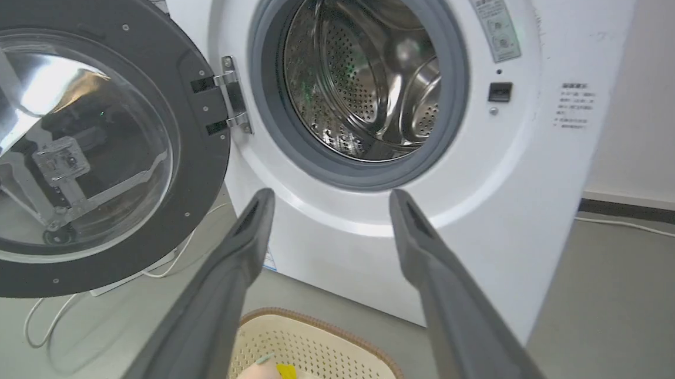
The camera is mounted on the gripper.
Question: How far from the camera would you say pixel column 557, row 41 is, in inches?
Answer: 10.4 in

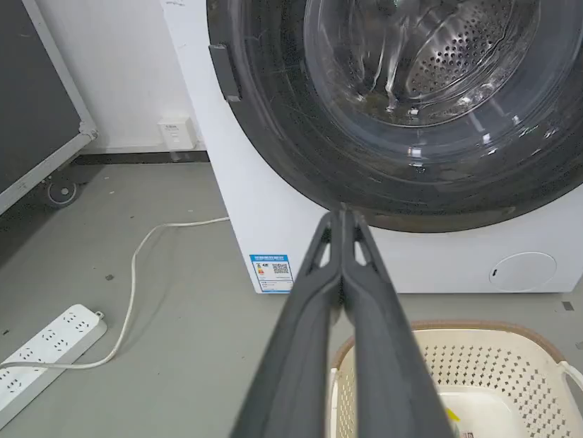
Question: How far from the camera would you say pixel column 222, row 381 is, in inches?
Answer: 24.5 in

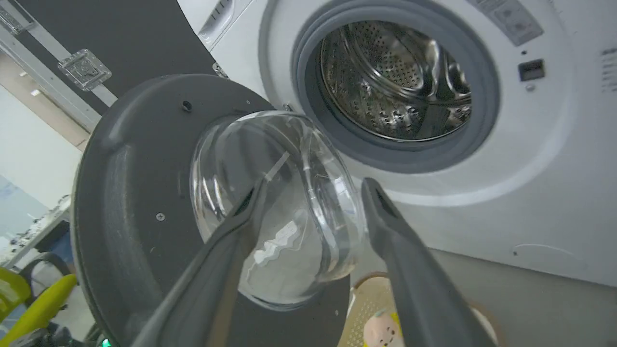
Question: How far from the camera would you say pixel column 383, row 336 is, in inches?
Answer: 17.7 in

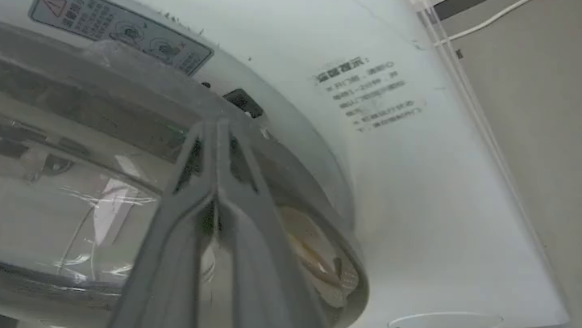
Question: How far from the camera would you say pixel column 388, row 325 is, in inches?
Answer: 19.6 in

